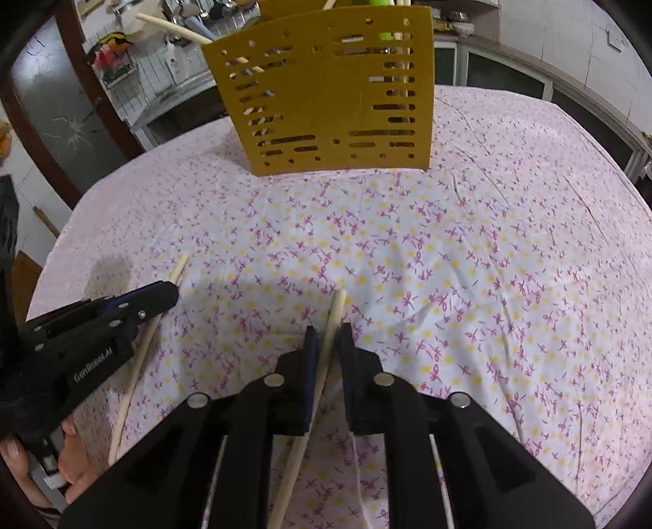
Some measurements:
Query: Guess how far the yellow slotted utensil holder at (326, 94) is from the lens. Report lengths in cm. A rough figure will do.
Result: ~14 centimeters.
Query: Guess how far the surface at (314, 270) is from the lens. Report lengths in cm. A rough figure will do.
Result: ~15 centimeters.
Query: Guess how far the surface at (347, 296) is from the lens. Report lengths in cm. A rough figure will do.
Result: ~13 centimeters.
Query: Guess how far the surface at (172, 378) is from the lens. Report lengths in cm. A rough figure will do.
Result: ~12 centimeters.
Query: Guess how far the surface at (448, 311) is from the lens. Report lengths in cm. A rough figure will do.
Result: ~12 centimeters.
